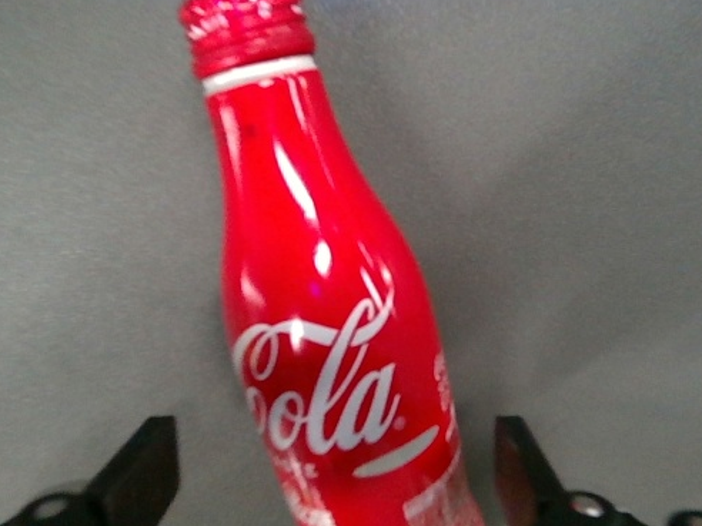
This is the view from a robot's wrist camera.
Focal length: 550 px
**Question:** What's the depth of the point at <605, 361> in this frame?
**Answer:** 6.7 in.

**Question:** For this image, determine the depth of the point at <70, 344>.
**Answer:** 6.5 in.

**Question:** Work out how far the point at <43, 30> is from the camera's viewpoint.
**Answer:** 5.6 in.

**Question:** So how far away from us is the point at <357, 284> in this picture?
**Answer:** 4.9 in.

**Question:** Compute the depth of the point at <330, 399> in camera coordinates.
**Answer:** 5.1 in.

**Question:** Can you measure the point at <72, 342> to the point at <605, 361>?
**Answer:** 6.4 in.

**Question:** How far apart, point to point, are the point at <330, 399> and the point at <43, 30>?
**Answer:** 4.8 in.

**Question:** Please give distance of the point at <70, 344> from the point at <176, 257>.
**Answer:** 1.7 in.

